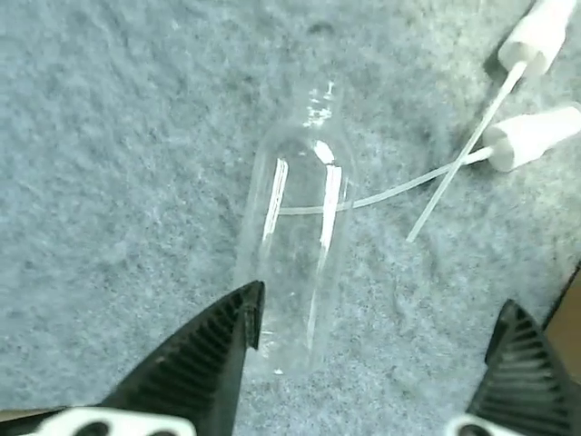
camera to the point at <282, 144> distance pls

I'd estimate 180 mm.

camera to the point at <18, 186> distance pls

I'd estimate 162 mm.

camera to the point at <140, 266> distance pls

I'd estimate 173 mm.

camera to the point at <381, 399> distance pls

I'd estimate 200 mm.

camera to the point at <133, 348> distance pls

I'd estimate 175 mm.

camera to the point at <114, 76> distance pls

I'd estimate 165 mm.

